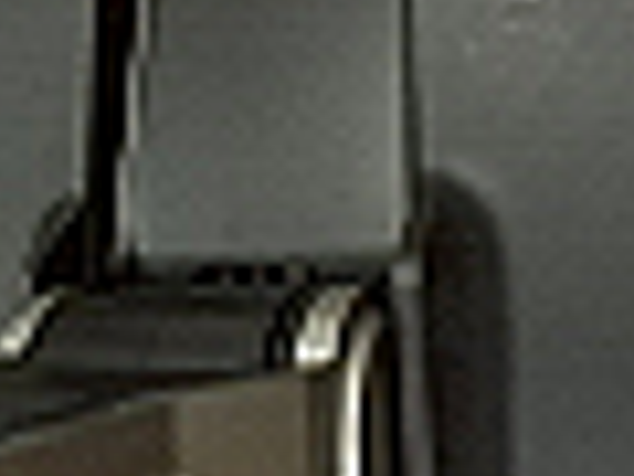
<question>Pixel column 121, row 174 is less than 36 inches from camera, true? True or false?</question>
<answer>True</answer>
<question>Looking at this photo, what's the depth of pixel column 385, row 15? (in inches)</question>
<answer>That's 20.5 inches.</answer>
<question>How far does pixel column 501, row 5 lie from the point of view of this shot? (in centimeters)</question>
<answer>45.7 centimeters, roughly.</answer>
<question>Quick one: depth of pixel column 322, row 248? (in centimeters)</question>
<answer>Looks like 50.9 centimeters.</answer>
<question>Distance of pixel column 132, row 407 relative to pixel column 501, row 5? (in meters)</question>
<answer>It comes to 0.270 meters.</answer>
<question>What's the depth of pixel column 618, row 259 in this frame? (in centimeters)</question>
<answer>Looks like 43.1 centimeters.</answer>
